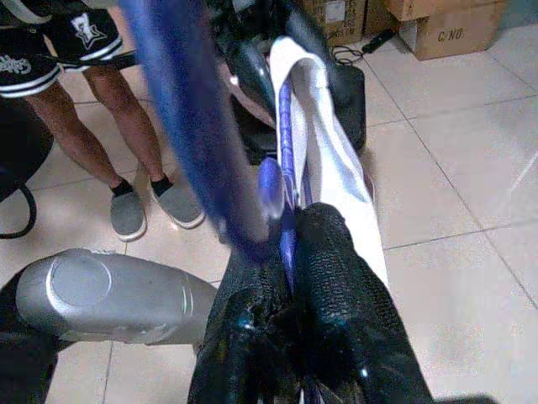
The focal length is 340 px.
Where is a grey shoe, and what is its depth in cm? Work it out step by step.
Pixel: (128, 218)
Opposite edges: (111, 221), (144, 213)
Apparent size = sqrt((144 - 111)^2 + (221 - 213)^2) = 34 px
Physical size: about 11.4 cm
Distance = focal length * physical size / apparent size = 340 * 11.4 / 34 = 114.0 cm
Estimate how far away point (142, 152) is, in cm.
106.7
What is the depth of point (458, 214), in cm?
101.8
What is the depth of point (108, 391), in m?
0.857
